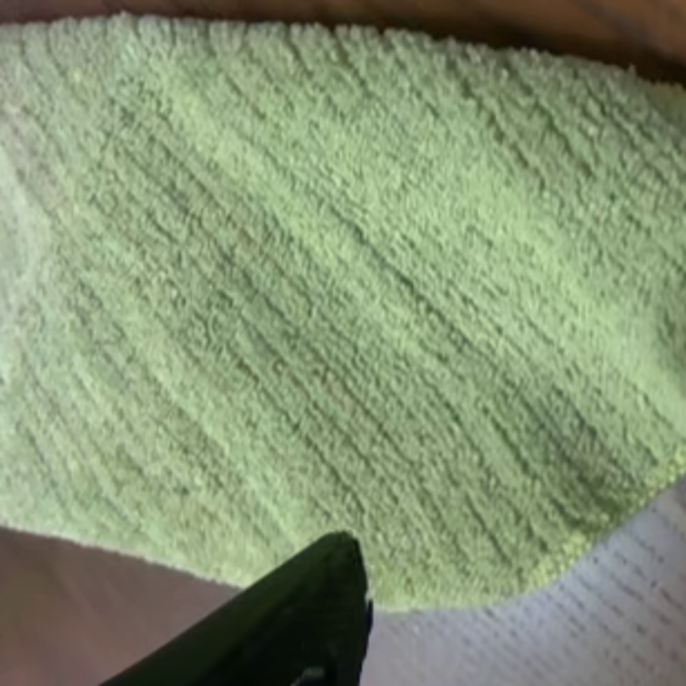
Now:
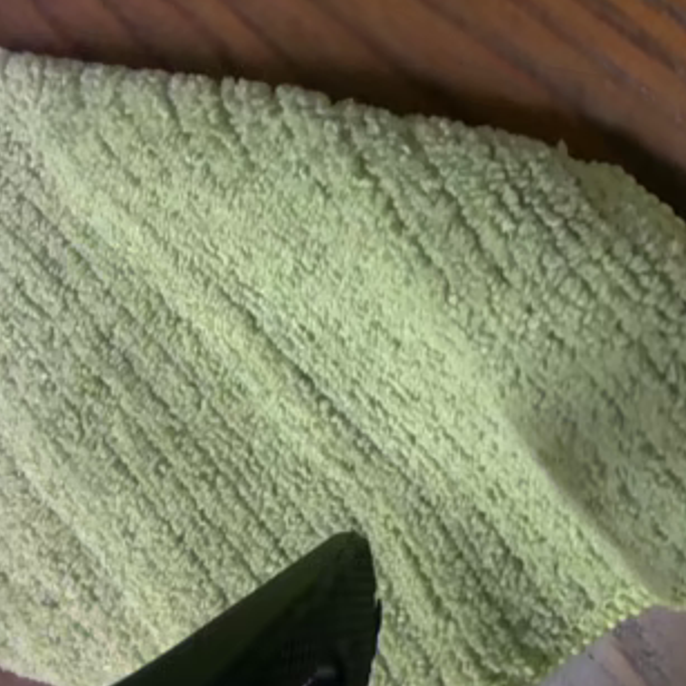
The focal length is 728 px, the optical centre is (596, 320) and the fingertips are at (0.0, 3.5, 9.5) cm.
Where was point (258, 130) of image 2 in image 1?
[374, 64]
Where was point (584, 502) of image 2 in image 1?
[655, 360]
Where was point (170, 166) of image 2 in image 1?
[295, 100]
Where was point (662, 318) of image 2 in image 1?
out of view
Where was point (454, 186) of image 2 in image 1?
[547, 101]
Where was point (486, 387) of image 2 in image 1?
[571, 270]
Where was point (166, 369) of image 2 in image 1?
[280, 282]
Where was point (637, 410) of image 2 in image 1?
out of view
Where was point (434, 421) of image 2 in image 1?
[520, 311]
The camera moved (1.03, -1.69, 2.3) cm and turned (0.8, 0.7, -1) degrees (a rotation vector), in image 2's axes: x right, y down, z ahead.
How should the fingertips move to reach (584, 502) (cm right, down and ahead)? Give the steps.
In image 1: (655, 360)
Lens distortion: small
With the camera's turn undone = (655, 360) rotated by (-0.8, -0.7, 1) degrees = (645, 371)
Disparity in y = 371 - 502 = -131 px
Pixels from centre = 371 - 320 = 51 px
Depth = (focal length * move down - pixels from centre * move ahead) / disparity = (728 * (-1.69) - 51 * 2.3) / (-131) = (-1230.32 - 117.3) / (-131) = -1347.62 / (-131) = 10.3 cm
Right of the camera = (x - centre x) * depth / focal length = (584 - 596) * 10.3 / 728 = -0.2 cm
Down from the camera = (y - centre y) * depth / focal length = (502 - 320) * 10.3 / 728 = 2.6 cm
Offset = (right, down, depth) - fingertips = (-0.2, 2.6, 10.3) - (0.0, 3.5, 9.5) = (-0.2, -0.9, 0.8) cm
Would the fingertips close on that exact spot? maybe
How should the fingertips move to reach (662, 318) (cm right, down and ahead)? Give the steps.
In image 1: out of view, so can't triangulate
Estimated depth ~ 9.4 cm
Right of the camera = (x - centre x) * depth / focal length = (662 - 596) * 9.4 / 728 = 0.9 cm
Down from the camera = (y - centre y) * depth / focal length = (318 - 320) * 9.4 / 728 = 0.0 cm
Offset = (right, down, depth) - fingertips = (0.9, 0.0, 9.4) - (0.0, 3.5, 9.5) = (0.9, -3.5, -0.1) cm
Would the fingertips close on that exact spot? no
